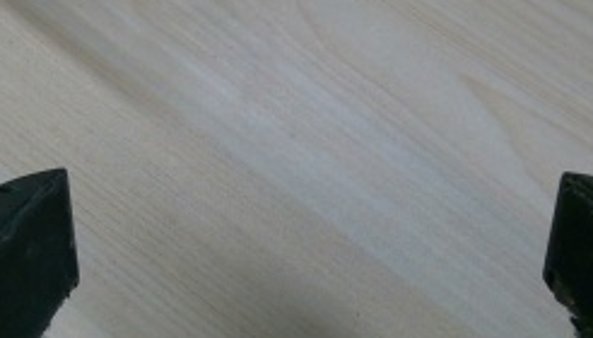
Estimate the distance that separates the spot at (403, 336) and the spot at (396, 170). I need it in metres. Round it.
0.05

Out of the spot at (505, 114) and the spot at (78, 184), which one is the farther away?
spot at (505, 114)

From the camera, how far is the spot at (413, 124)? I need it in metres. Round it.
0.17

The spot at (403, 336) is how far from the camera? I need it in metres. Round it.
0.15

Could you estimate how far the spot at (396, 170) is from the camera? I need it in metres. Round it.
0.17

